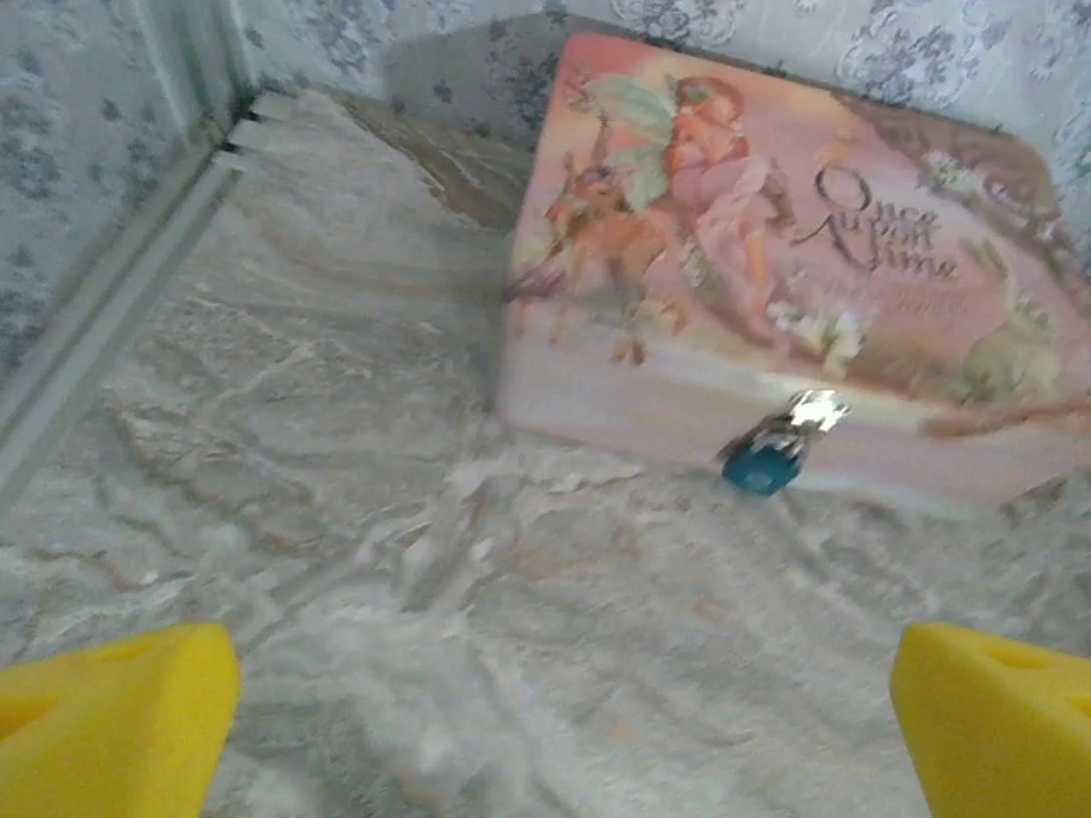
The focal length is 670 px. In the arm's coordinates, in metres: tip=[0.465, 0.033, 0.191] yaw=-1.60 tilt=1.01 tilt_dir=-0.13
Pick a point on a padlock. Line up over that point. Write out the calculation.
Padlock: pixel (762, 460)
Spot straight below the gripper: (482, 760)
Offset right in the picture ≈ 0.104 m
Offset up in the picture ≈ 0.109 m
Picture right, in the arm's axes = (cos(yaw), sin(yaw)) = (cos(-1.60), sin(-1.60)) = (-0.029, -1.000)
Picture up, in the arm's axes = (-sin(yaw), cos(yaw)) = (1.000, -0.029)
Move = offset right × picture right + offset up × picture up = 0.104 × (-0.029, -1.000) + 0.109 × (1.000, -0.029) = (0.106, -0.107) m
New position = tip + move = (0.465, 0.033) + (0.106, -0.107) = (0.571, -0.074) m
Length of the move = √(0.106² + (-0.107)²) = 0.151 m
Already lined up (within 0.02 m)? 0.151 ≥ 0.02, so no
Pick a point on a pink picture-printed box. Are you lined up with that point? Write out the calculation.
Pink picture-printed box: pixel (740, 239)
Spot straight below the gripper: (482, 760)
Offset right in the picture ≈ 0.085 m
Offset up in the picture ≈ 0.180 m
Picture right, in the arm's axes = (cos(yaw), sin(yaw)) = (cos(-1.60), sin(-1.60)) = (-0.029, -1.000)
Picture up, in the arm's axes = (-sin(yaw), cos(yaw)) = (1.000, -0.029)
Move = offset right × picture right + offset up × picture up = 0.085 × (-0.029, -1.000) + 0.180 × (1.000, -0.029) = (0.178, -0.090) m
New position = tip + move = (0.465, 0.033) + (0.178, -0.090) = (0.643, -0.057) m
Length of the move = √(0.178² + (-0.090)²) = 0.199 m
Lined up (within 0.02 m)? 0.199 ≥ 0.02, so no
